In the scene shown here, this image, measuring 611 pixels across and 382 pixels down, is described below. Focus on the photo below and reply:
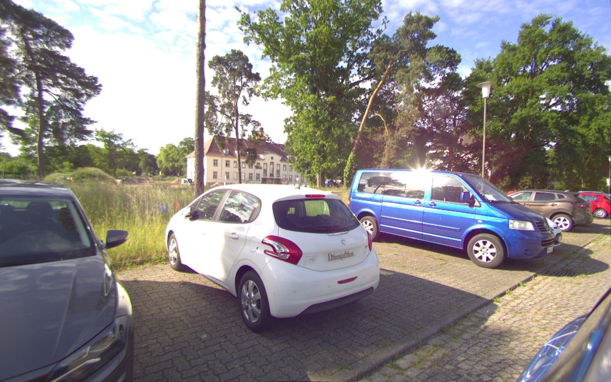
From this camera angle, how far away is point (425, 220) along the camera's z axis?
7378 mm

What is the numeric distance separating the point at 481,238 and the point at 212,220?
540 centimetres

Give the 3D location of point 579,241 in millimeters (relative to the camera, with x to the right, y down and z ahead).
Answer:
(8648, 1608, 9814)

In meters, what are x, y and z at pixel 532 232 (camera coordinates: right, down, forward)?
(4.35, 0.82, 5.95)

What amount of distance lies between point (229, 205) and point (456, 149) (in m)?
47.8

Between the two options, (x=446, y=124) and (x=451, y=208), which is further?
(x=446, y=124)

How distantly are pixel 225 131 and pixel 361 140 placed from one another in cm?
2395

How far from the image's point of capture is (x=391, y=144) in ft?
114

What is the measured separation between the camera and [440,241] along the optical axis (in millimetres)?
7126

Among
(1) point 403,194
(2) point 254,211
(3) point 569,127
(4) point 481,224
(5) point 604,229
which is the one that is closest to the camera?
(2) point 254,211

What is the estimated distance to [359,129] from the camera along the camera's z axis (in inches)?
1441

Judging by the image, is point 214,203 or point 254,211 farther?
point 214,203

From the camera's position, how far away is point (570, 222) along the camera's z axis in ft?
40.6

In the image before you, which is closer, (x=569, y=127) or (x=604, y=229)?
(x=604, y=229)

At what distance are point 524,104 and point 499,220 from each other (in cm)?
5467

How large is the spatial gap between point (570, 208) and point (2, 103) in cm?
5145

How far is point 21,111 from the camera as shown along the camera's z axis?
106 ft

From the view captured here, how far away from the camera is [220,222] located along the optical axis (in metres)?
4.04

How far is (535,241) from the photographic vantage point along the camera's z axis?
5915 millimetres

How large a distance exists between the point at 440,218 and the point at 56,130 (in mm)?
44667

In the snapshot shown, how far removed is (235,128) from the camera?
162 feet

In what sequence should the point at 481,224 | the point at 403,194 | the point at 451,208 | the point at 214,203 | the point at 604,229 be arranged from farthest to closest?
the point at 604,229 → the point at 403,194 → the point at 451,208 → the point at 481,224 → the point at 214,203

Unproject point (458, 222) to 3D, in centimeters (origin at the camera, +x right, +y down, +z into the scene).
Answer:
(338, 74, 681)
